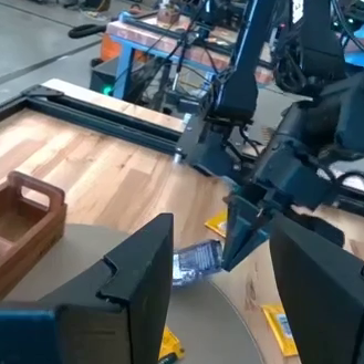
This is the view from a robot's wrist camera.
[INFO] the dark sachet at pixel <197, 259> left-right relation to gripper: left
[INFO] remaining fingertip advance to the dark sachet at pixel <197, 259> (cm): 25.1
